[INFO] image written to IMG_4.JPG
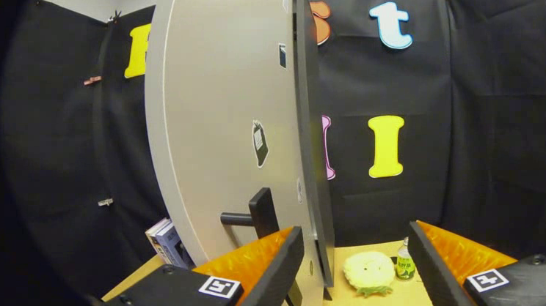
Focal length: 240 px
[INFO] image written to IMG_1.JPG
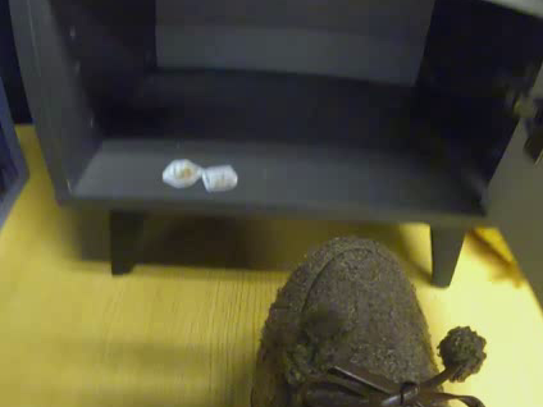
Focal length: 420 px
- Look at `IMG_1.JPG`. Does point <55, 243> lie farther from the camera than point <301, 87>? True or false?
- False
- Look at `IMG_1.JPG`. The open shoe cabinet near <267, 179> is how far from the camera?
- 32.5 cm
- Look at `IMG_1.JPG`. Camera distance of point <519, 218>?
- 26.6 cm
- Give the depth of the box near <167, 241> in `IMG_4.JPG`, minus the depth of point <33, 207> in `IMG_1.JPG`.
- 25.2 cm
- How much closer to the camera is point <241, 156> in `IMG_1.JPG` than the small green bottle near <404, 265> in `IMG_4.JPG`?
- 24.5 cm
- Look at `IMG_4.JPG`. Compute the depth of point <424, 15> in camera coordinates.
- 80.3 cm
